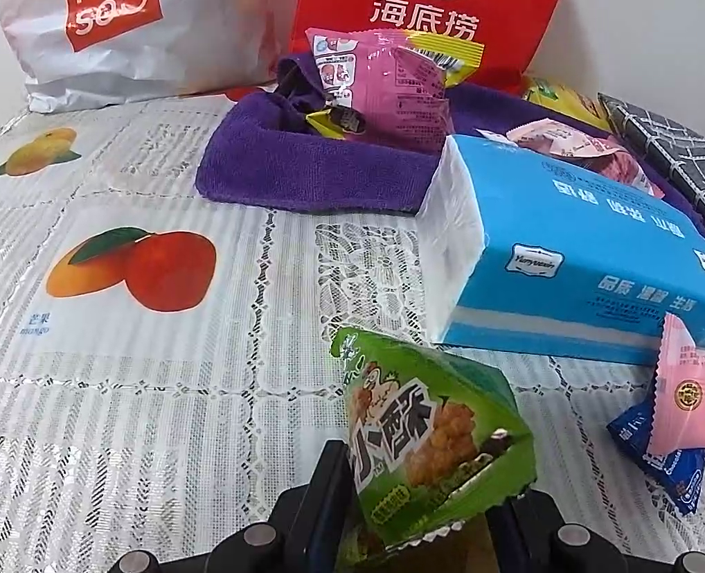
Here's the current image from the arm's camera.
- camera depth of the green packet at 428,441 (mm): 78
- the purple towel at 309,170 farther than pixel 557,199 by (mm): 56
- pixel 438,37 behind pixel 226,268 (depth) (mm): 36
- pixel 61,267 camera depth (mm): 166
- d(pixel 438,37, the green packet at 428,441) (mm): 226
